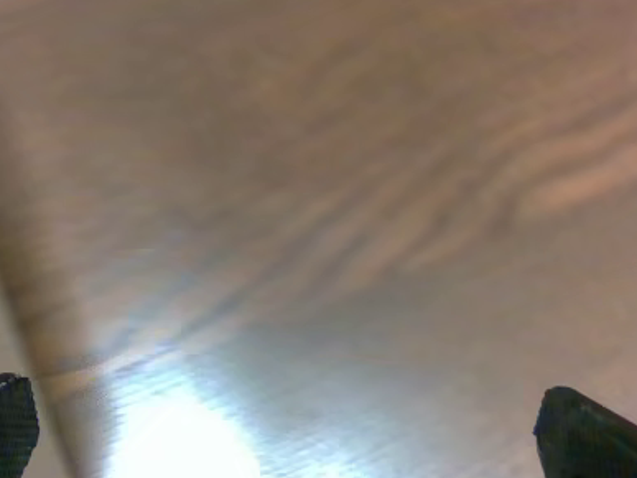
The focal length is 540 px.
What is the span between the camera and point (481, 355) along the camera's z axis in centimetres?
31.8

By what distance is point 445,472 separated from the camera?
0.329 m

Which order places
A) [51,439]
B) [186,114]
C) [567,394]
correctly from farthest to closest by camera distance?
1. [51,439]
2. [186,114]
3. [567,394]

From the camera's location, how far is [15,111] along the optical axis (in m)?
0.264

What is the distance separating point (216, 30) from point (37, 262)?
0.513ft

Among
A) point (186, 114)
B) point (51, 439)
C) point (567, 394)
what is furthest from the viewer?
point (51, 439)

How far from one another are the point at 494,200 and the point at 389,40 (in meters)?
0.105

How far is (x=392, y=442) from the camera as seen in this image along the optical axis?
32.1 centimetres

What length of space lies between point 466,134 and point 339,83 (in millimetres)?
75

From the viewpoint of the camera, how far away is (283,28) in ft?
0.900

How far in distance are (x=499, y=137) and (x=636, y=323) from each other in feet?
0.459

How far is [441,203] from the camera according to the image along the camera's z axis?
300 mm

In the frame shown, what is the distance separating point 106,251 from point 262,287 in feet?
0.286

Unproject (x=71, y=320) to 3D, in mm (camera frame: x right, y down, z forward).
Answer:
(-136, 45, 286)

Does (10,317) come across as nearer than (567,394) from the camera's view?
No

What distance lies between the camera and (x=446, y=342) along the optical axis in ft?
1.031

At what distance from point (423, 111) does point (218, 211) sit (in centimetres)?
12.3

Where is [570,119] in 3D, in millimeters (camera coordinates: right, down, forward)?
(138, -66, 301)

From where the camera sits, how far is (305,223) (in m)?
0.293

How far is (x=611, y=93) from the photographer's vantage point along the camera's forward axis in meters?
0.302

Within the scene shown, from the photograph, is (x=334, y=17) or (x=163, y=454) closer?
(x=334, y=17)

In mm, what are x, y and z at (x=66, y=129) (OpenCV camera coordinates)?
(-132, -57, 269)

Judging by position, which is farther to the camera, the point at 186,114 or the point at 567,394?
the point at 186,114
